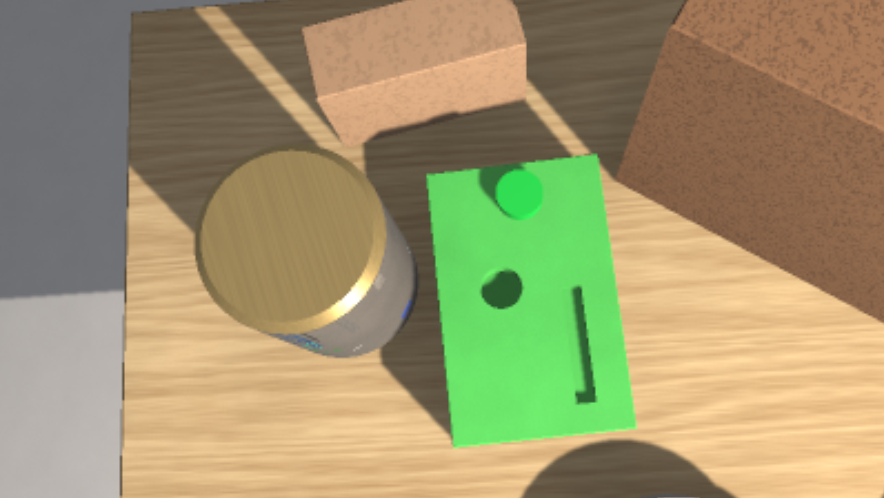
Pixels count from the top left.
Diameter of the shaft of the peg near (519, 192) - 0.02m
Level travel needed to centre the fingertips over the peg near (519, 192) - 0.13m
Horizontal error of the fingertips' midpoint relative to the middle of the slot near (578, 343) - 0.07m
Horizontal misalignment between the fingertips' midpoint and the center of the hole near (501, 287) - 0.09m
